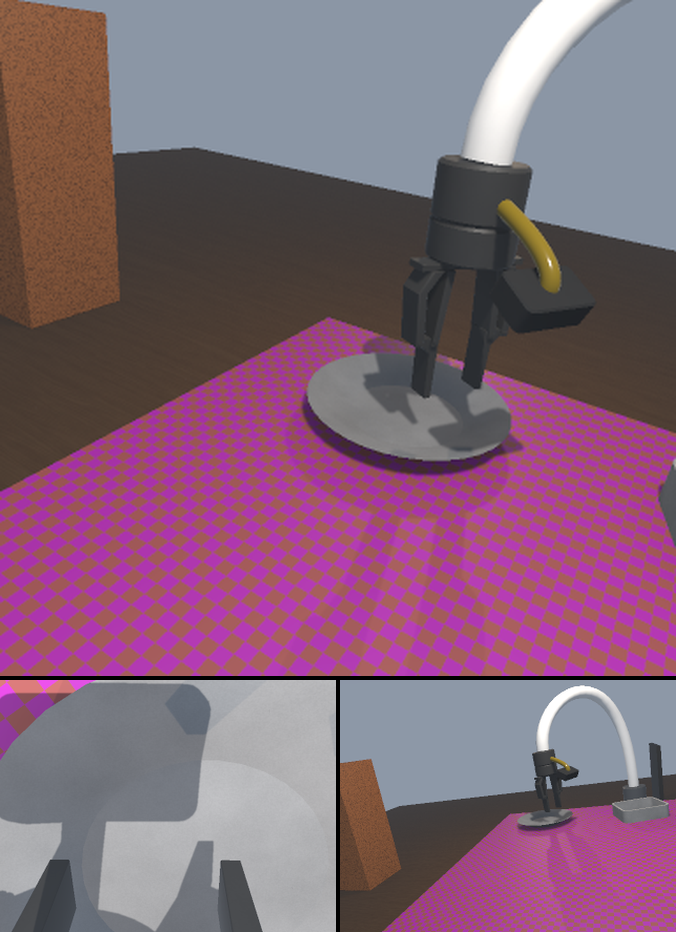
### Compute the depth of the plate at pixel column 193, row 802 in camera coordinates. Report lengths in meters.
The camera sees the plate at pixel column 193, row 802 at a depth of 0.167 meters.

### Say the depth of the spot at pixel column 322, row 824. Report lengths in meters.
The camera sees the spot at pixel column 322, row 824 at a depth of 0.170 meters.

### How far away from the viewer does the spot at pixel column 218, row 764 sit in meters?
Relative to the camera, the spot at pixel column 218, row 764 sits at a depth of 0.159 meters.

### does the spot at pixel column 41, row 811 exceed 0.07 meters in distance from the camera
Return a boolean.
True

